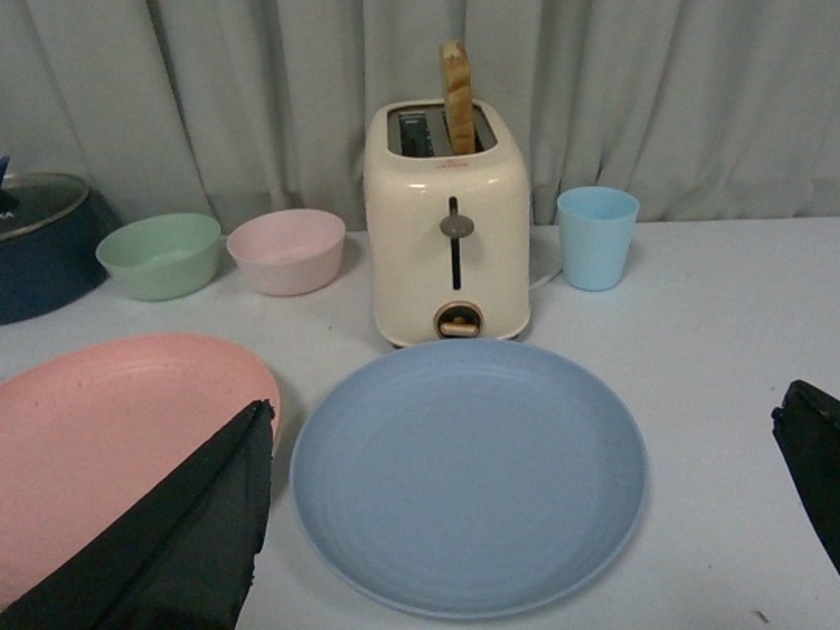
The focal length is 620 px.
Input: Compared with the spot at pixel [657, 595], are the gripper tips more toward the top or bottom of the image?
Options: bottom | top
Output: top
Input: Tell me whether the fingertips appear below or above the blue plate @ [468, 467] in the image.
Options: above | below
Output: above
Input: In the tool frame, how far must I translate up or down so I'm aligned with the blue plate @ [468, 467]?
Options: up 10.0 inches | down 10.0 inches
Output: down 10.0 inches
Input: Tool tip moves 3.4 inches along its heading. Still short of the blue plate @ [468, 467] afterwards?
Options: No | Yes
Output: Yes
